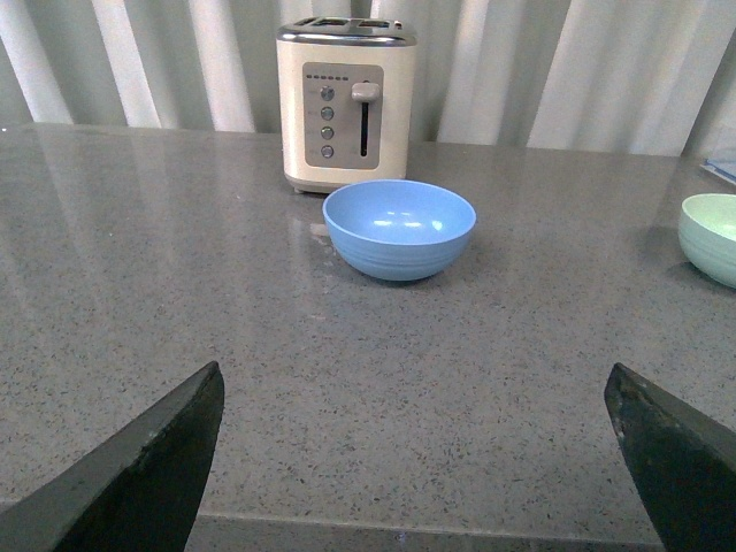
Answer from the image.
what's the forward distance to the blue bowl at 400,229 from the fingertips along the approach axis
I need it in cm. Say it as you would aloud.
thirty-five centimetres
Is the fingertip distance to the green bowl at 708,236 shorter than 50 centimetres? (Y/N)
Y
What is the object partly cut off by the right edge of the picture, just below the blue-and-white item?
A pale green bowl
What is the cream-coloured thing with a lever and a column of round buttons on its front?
A toaster
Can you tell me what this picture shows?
A speckled grey countertop holds a cream toaster, a blue bowl and a pale green bowl, with a pale curtain behind and dark gripper fingers in the foreground.
